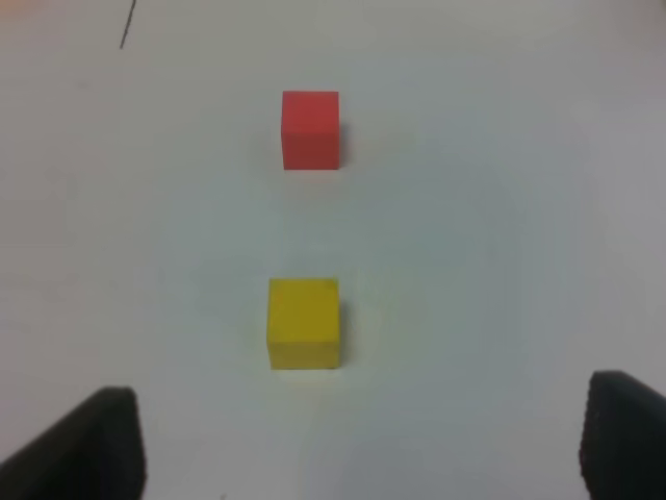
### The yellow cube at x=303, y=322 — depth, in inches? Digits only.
13.8

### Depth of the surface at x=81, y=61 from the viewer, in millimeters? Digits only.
528

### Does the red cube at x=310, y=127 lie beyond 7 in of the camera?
yes

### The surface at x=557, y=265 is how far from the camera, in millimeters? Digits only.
422

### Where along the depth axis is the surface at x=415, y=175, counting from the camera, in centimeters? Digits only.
46.5

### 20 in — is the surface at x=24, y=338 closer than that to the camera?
yes

